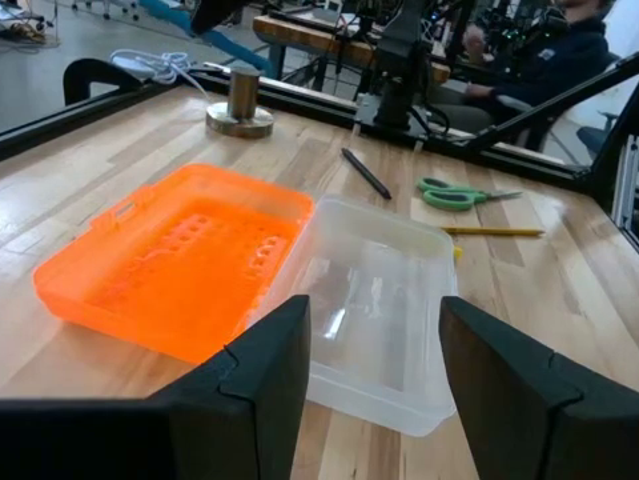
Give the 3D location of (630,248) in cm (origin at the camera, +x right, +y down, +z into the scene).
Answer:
(41.9, 1.1, 55.5)

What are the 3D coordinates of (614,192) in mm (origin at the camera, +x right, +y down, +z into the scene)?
(461, -74, 645)

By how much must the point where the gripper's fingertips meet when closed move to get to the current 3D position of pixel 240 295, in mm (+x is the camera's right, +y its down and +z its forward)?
(-76, 22, 223)

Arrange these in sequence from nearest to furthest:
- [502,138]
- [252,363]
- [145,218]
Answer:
[252,363] < [145,218] < [502,138]

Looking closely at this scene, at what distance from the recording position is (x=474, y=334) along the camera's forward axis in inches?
3.24

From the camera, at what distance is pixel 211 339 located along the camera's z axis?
0.957 ft

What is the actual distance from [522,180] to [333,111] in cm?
34.0

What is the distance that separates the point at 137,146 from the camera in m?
0.523

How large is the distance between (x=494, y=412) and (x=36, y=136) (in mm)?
542

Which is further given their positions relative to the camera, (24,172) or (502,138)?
(502,138)

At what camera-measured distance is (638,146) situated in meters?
0.636

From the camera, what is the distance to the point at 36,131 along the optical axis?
0.479 m

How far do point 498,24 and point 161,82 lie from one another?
5.359ft

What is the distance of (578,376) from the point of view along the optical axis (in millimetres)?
63

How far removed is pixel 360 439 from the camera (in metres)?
0.251

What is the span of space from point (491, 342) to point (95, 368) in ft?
0.826

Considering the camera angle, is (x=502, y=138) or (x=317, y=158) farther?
(x=502, y=138)

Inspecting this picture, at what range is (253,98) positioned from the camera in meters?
0.620

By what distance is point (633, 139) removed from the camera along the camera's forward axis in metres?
0.641

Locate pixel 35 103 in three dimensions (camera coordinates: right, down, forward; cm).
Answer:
(-187.5, -90.2, 293.3)

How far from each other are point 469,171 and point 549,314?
0.340m

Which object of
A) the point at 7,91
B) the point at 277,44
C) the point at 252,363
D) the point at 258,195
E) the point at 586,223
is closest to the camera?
the point at 252,363

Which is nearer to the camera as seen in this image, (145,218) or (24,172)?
(145,218)

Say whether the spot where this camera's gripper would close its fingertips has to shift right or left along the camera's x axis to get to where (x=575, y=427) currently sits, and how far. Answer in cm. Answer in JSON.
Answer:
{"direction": "right", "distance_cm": 1.6}

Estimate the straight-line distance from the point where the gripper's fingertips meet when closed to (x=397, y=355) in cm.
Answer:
22.0

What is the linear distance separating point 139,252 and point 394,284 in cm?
21.7

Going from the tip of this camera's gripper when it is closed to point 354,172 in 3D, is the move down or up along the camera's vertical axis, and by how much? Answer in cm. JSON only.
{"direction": "up", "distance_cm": 11.1}
